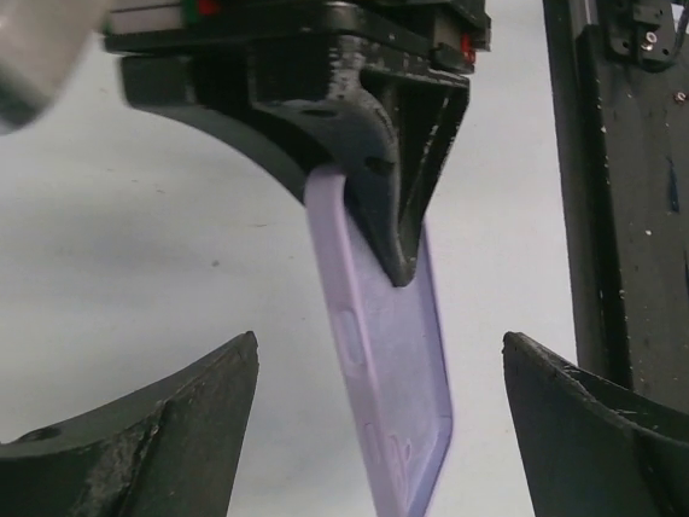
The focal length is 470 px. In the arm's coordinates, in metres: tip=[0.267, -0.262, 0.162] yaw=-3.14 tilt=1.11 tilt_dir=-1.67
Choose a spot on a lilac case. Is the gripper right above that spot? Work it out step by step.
Lilac case: at (386, 331)
Where the gripper would land: (378, 335)
Error right in the image ~ 0.005 m
Error up in the image ~ 0.003 m
Image right, in the arm's axes = (cos(yaw), sin(yaw)) = (cos(-3.14), sin(-3.14)) = (-1.000, -0.002)
Image up, in the arm's axes = (-sin(yaw), cos(yaw)) = (0.002, -1.000)
Move = error right * image right + error up * image up = 0.005 * (-1.000, -0.002) + 0.003 * (0.002, -1.000) = (-0.005, -0.003) m
Goal = tip + move = (0.267, -0.262) + (-0.005, -0.003) = (0.262, -0.265) m
Distance to move = sqrt((-0.005)**2 + (-0.003)**2) = 0.006 m
Lined up (within 0.02 m)? 0.006 < 0.02, so yes
